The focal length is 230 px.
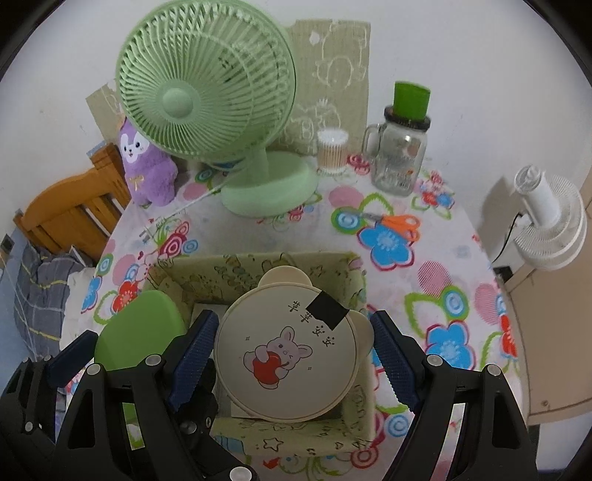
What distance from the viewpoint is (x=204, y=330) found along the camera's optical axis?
96mm

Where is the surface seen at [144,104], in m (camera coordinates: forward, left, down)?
(0.164, 0.161, -0.159)

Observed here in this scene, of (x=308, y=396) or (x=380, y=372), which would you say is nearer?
(x=308, y=396)

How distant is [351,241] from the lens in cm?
30.8

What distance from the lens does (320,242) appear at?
0.312m

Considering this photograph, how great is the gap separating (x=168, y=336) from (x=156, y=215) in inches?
14.82

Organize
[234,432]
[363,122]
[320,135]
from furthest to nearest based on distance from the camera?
[363,122] > [320,135] > [234,432]

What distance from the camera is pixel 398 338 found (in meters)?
0.088

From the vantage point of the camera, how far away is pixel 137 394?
5.1cm

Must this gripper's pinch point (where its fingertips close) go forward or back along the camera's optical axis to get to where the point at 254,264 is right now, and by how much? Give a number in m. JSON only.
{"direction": "forward", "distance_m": 0.064}

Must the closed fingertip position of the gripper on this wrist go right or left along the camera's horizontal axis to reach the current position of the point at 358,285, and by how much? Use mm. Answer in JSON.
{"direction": "right", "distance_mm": 47}

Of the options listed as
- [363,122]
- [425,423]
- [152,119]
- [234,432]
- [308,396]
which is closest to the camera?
[425,423]

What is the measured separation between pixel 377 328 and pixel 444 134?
0.507 metres

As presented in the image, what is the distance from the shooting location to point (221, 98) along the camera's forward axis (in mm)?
161

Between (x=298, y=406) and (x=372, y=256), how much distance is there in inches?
9.19

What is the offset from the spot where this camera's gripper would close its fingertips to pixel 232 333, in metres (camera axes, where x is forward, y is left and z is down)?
(-0.020, 0.033, 0.004)

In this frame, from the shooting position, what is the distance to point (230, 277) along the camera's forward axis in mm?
205

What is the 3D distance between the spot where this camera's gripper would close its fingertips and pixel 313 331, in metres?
0.023

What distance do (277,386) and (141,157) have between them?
0.431 metres

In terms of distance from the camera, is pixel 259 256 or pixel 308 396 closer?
pixel 308 396

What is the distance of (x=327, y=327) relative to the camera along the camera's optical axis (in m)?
0.108

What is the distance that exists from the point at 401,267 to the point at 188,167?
0.480 m

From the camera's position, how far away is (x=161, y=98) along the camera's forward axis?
153mm

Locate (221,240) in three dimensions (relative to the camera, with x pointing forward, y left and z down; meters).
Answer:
(0.333, 0.111, -0.019)

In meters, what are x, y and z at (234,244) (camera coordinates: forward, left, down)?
(0.326, 0.087, -0.013)

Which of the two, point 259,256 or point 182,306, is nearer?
point 259,256

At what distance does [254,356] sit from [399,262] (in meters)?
0.242
